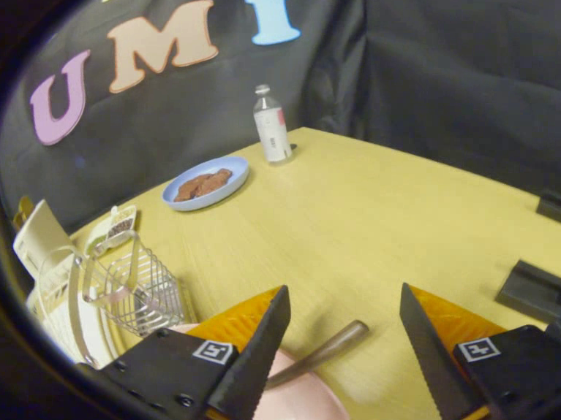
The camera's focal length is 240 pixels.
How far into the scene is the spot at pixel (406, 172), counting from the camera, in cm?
The depth is 35.7 centimetres.
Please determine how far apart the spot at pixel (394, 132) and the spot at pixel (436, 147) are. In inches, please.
9.3 inches or so.
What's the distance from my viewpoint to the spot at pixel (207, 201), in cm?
Estimated at 44.9 centimetres.
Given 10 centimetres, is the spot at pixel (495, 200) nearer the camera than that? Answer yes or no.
No
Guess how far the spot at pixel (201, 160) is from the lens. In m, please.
Roughly 0.816 metres.
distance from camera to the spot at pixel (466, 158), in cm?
73.6 centimetres from the camera.
